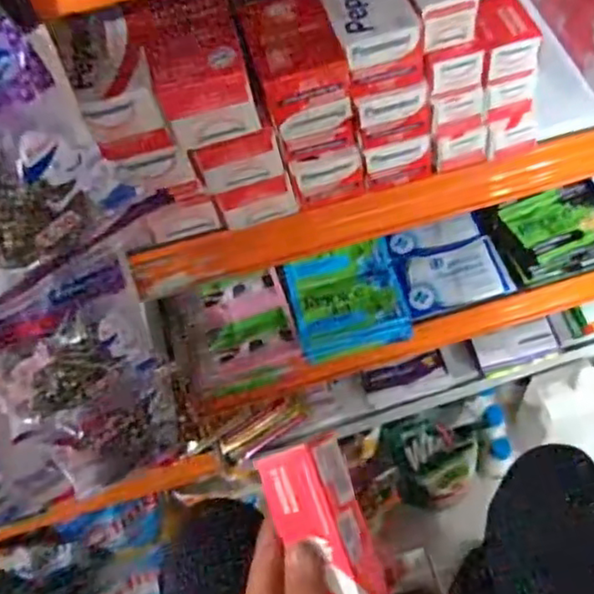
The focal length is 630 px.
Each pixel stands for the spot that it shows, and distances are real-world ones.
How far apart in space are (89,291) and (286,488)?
0.460 feet

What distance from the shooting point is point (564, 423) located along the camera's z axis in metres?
0.796

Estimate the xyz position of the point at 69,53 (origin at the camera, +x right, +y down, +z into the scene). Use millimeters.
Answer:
(-106, -114, 310)

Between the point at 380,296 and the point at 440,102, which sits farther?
the point at 380,296

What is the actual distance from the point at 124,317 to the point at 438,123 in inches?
8.17

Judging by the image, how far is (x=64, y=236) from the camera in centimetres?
25.4

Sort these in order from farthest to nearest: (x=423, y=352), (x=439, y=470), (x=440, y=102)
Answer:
1. (x=439, y=470)
2. (x=423, y=352)
3. (x=440, y=102)

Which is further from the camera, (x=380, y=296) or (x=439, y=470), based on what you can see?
(x=439, y=470)

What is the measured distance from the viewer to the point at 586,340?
2.231 feet

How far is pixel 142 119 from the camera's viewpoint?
0.320m

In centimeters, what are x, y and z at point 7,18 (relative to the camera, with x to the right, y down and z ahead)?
(-9.0, -8.7, 20.8)

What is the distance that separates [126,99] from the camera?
0.310 m

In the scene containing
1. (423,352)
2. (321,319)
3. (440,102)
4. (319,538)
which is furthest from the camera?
(423,352)

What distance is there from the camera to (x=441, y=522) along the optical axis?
96.1 centimetres

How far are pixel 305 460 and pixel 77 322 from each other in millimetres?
135

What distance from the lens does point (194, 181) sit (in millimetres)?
364

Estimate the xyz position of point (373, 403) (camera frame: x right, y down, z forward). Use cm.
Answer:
(8.4, 11.6, 68.4)

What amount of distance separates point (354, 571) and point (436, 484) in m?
0.540

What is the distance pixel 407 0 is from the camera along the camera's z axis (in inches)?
12.71

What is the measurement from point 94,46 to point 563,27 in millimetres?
314

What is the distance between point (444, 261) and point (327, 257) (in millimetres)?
110

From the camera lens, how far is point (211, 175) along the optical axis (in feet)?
1.181

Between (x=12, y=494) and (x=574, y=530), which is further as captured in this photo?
(x=574, y=530)
